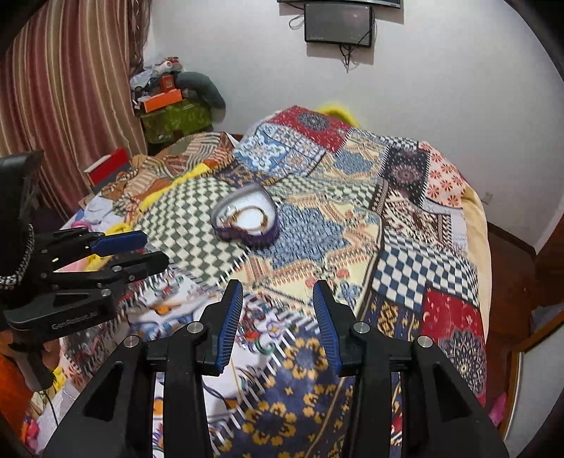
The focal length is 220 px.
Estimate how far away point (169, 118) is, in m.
1.261
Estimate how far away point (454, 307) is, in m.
0.215
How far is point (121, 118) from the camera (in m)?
1.253
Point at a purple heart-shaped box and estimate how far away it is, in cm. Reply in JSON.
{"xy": [261, 237], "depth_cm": 29.7}
